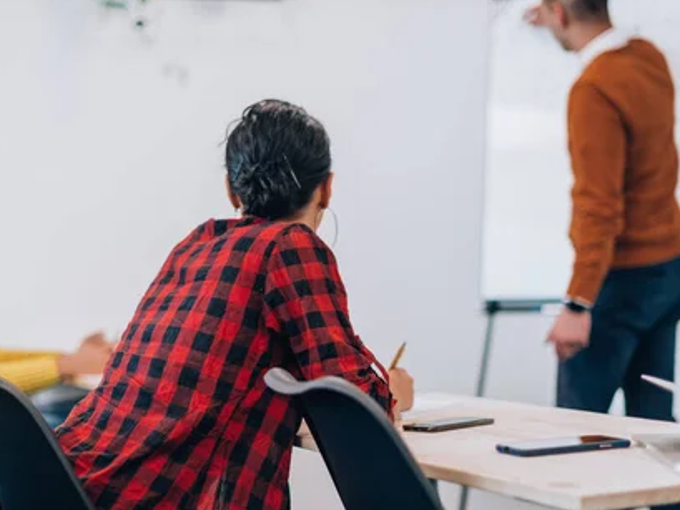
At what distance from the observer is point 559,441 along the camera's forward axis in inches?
63.1

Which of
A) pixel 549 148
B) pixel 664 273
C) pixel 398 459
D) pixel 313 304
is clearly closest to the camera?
pixel 398 459

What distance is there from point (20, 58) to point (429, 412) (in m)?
1.97

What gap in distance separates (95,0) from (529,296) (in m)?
1.59

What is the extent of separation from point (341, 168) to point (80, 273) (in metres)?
0.92

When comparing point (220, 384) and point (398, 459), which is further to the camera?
point (220, 384)

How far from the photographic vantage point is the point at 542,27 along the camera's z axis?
3598mm

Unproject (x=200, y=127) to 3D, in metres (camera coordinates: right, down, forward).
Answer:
(-0.44, -0.40, 3.66)

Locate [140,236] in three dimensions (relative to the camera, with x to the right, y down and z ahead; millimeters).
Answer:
(-613, -56, 3589)

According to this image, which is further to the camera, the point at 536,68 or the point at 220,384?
the point at 536,68

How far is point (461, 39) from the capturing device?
4.03 m

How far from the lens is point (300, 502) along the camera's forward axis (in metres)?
3.76

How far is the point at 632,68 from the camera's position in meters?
2.79

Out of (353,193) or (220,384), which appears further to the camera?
(353,193)

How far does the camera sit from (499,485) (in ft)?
4.52

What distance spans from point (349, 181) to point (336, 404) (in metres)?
2.66

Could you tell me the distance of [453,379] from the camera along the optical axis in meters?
4.03

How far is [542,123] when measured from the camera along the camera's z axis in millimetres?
3635

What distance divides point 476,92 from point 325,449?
2791mm

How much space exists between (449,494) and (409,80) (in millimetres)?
1402

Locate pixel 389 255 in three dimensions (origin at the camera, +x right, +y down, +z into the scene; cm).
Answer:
(17, 0, 392)

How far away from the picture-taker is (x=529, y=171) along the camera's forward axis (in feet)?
12.0

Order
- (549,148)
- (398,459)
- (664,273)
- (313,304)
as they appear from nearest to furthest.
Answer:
1. (398,459)
2. (313,304)
3. (664,273)
4. (549,148)
